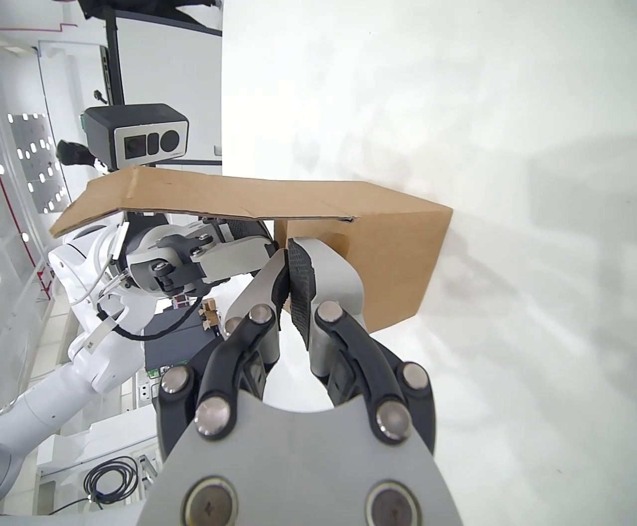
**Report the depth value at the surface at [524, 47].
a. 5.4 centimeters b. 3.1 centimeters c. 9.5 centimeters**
c

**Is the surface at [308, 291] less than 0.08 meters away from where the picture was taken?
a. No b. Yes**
a

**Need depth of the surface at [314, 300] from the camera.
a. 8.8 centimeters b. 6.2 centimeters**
a

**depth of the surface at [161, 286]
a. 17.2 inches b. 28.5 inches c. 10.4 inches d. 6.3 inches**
d

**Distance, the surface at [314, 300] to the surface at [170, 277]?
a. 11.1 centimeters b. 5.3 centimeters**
a

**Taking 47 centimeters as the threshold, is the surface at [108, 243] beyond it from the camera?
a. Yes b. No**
b

